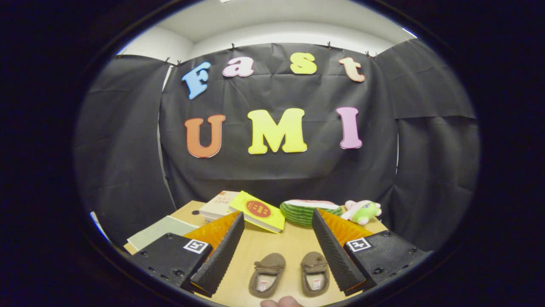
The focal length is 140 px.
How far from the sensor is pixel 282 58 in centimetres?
73.7

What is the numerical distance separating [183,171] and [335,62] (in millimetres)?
1479

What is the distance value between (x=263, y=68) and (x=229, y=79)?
25.0cm

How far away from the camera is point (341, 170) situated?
0.846 m

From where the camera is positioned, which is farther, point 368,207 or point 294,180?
point 294,180

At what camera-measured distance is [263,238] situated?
0.502 meters

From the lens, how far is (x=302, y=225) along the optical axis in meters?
0.597

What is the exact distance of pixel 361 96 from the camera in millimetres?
760

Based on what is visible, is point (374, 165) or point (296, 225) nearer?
point (296, 225)

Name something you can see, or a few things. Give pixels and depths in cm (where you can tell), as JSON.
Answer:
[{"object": "greenish sheet", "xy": [158, 230]}, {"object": "watermelon-slice plush", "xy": [310, 211], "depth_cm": 53.5}, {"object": "pale book", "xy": [219, 205], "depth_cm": 58.9}, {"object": "wooden table", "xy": [294, 245], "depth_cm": 44.0}, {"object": "yellow book", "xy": [257, 211], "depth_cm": 57.9}]

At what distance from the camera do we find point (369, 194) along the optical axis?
2.793 ft

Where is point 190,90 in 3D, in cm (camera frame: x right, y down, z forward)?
(-64.4, -58.8, 77.1)

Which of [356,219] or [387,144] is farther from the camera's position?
[387,144]

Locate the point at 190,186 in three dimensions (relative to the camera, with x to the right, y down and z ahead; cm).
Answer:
(-64.4, 23.9, 88.6)

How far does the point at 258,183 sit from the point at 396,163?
1.066 meters

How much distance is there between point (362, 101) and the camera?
2.508ft

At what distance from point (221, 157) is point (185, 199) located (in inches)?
21.08

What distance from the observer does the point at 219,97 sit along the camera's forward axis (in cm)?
79.7
